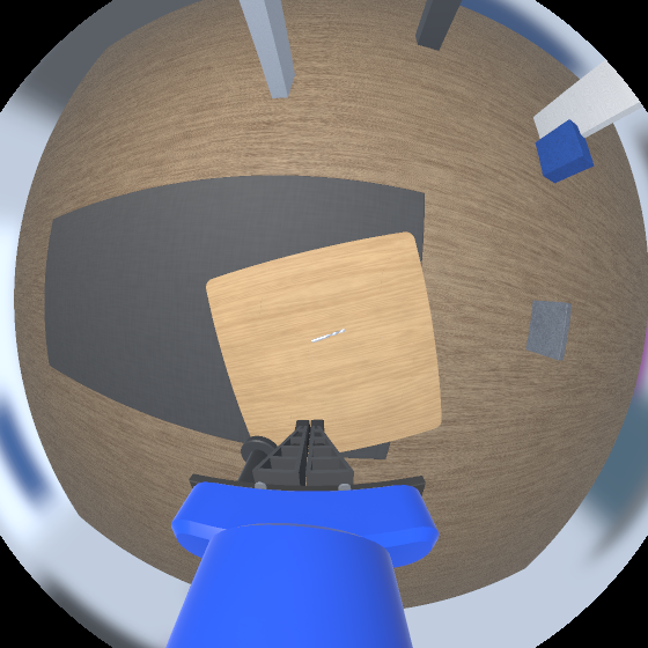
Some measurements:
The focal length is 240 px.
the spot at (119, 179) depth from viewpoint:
111 centimeters
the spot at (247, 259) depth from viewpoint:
44 centimeters
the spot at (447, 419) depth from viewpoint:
124 centimeters
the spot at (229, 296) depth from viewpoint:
45 centimeters
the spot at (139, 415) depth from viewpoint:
131 centimeters
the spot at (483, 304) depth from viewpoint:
115 centimeters
